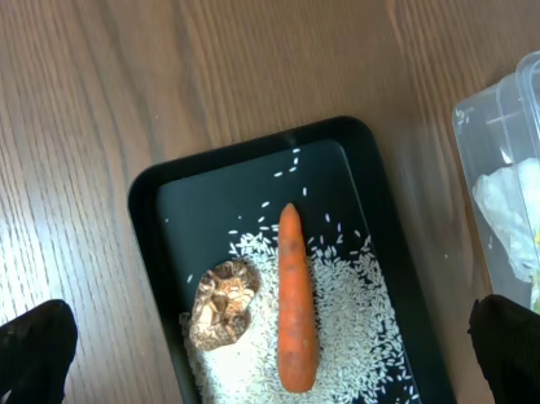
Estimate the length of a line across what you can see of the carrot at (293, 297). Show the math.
Real span ~ 2.5 cm
Endpoints: (280, 297), (312, 297)
Span in pixels = 312 - 280 = 32 px
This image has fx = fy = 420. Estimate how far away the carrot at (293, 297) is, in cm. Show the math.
Distance from the camera = focal length * real span / span in pixels = 420 * 2.5 / 32 = 32.8 cm
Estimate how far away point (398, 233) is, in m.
0.328
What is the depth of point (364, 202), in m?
0.351
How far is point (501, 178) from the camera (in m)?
0.343
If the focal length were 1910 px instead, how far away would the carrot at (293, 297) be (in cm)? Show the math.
Distance from the camera = focal length * real span / span in pixels = 1910 * 2.5 / 32 = 149.2 cm
